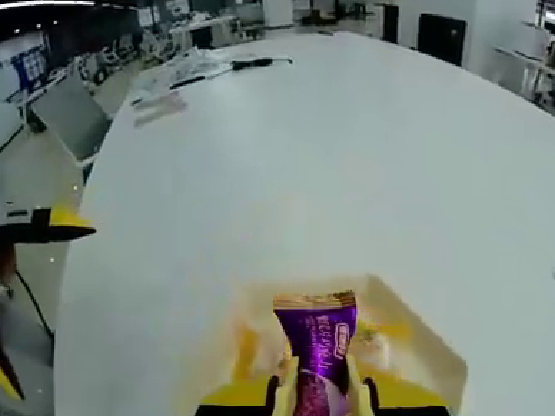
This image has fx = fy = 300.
**I'd like the distance from the camera to the point at <534, 403>.
Options: 14.5 cm | 25.4 cm**
14.5 cm

**Quick one: the point at <236, 177> or the point at <509, 392>, which is farther out from the camera?
Options: the point at <509, 392> | the point at <236, 177>**
the point at <236, 177>

**Find the distance between the point at <332, 175> and the point at <509, 392>.
Options: 51.8 cm | 34.7 cm**
34.7 cm

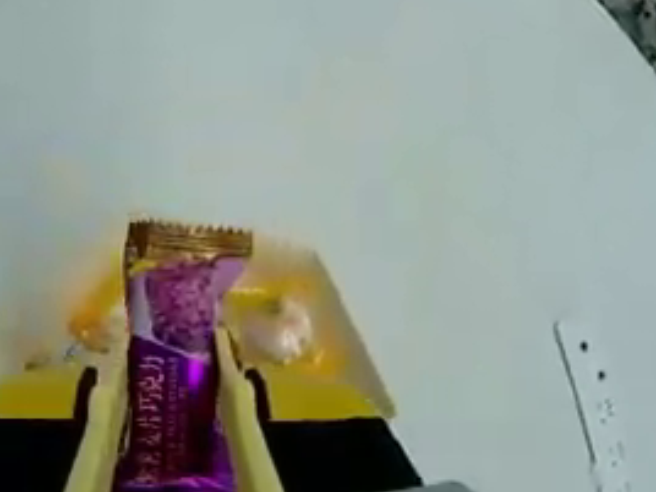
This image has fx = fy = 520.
**I'd like the distance from the camera to the point at <412, 194>.
Options: 42.2 cm | 19.6 cm**
42.2 cm

**Quick one: the point at <419, 165> or the point at <598, 57>, which is farther out from the camera?
Options: the point at <419, 165> | the point at <598, 57>**
the point at <598, 57>

**Find the distance between the point at <378, 334> and the point at <598, 57>.
Options: 64.9 cm | 221.4 cm | 147.1 cm | 97.7 cm**
64.9 cm

